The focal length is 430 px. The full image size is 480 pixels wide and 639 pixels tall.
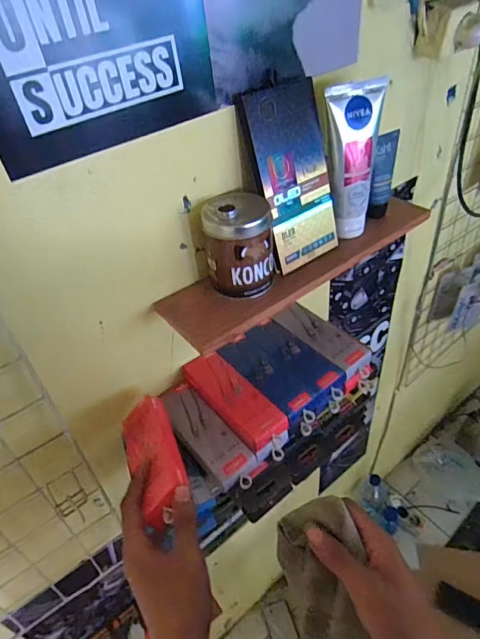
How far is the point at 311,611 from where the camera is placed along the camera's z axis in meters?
0.365

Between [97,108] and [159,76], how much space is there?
2.54 inches

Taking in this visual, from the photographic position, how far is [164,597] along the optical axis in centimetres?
37.8

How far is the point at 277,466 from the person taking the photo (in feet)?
1.744

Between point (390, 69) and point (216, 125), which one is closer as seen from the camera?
point (216, 125)

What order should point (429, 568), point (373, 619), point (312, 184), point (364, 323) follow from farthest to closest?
1. point (429, 568)
2. point (364, 323)
3. point (312, 184)
4. point (373, 619)

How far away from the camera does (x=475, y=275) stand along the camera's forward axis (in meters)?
1.074

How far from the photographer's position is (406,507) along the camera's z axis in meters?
1.437

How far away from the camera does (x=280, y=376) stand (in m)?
0.555

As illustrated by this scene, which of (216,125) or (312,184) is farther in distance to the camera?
(312,184)

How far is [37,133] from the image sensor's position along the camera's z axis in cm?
34.0

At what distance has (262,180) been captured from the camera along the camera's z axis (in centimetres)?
46.1

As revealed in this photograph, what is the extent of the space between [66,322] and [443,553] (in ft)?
4.851

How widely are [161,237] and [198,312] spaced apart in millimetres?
91

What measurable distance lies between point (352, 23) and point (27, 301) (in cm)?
45.9

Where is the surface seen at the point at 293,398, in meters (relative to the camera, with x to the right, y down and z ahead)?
(0.065, 0.097, 0.520)

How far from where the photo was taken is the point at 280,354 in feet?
1.918

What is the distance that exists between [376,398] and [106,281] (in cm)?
89.3

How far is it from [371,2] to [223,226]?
12.18 inches

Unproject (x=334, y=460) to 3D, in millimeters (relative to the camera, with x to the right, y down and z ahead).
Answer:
(255, 379, 1149)

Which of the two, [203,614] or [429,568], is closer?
[203,614]

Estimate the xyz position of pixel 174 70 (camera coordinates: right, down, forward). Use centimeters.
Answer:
(-5.8, -22.4, 38.4)

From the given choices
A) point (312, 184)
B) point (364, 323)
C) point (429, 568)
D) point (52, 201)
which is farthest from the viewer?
point (429, 568)
